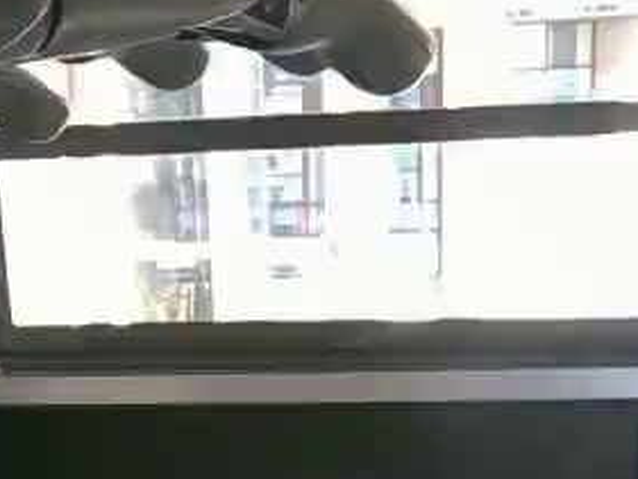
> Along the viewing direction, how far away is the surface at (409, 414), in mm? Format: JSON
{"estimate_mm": 296}
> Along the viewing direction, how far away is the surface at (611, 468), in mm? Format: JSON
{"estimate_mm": 291}
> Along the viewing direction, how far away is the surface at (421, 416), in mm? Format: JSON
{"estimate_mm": 296}
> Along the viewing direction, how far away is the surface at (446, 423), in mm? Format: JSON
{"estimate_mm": 295}
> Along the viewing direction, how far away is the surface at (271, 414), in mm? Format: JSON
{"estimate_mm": 301}
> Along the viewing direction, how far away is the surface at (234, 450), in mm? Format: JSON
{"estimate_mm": 302}
